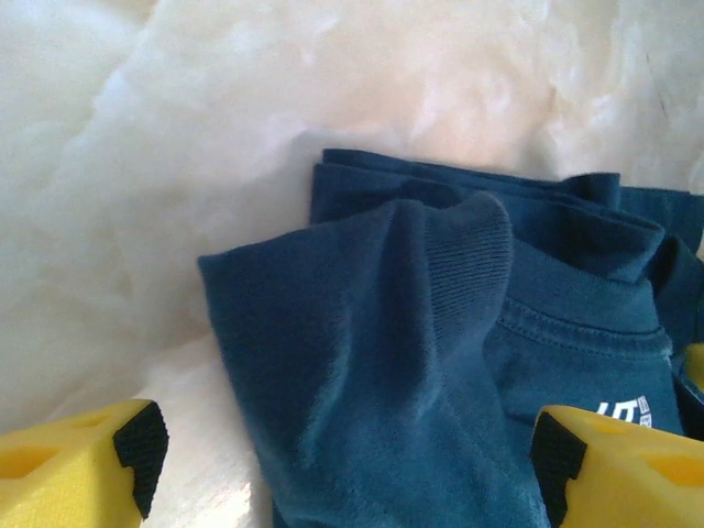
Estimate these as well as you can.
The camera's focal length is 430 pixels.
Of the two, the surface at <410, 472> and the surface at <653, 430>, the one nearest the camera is the surface at <653, 430>.
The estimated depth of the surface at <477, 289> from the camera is one hundred eight millimetres.
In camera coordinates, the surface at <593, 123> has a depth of one hundred seventy-seven millimetres.
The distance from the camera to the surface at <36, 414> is ninety-four millimetres.
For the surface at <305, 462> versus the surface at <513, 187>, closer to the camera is the surface at <305, 462>.
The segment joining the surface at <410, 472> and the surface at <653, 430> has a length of fifty-two millimetres.
